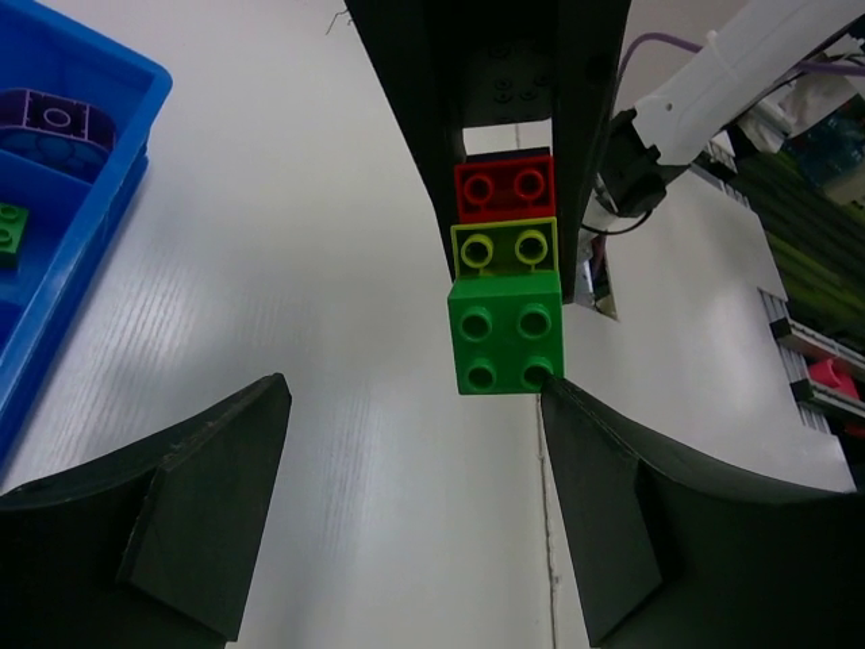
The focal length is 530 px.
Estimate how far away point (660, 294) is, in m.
0.702
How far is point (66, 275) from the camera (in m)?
0.250
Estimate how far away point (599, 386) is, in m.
0.554
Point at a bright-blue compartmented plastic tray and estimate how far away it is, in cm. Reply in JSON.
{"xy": [52, 54], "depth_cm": 31.7}
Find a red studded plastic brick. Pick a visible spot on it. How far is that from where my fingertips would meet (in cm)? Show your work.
Where the fingertips would meet: pixel (413, 391), depth ≈ 14.9 cm
Red studded plastic brick: pixel (496, 189), depth ≈ 17.5 cm
Ahead = object depth - fingertip depth = 17.5 - 14.9 = 2.6 cm
Right of the fingertips ≈ 2.6 cm
Down from the fingertips ≈ -6.3 cm
Distance = √(ahead² + right² + down²) = √(2.6² + 2.6² + (-6.3)²) = 7.3 cm
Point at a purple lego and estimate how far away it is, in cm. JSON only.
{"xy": [64, 134], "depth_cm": 32.4}
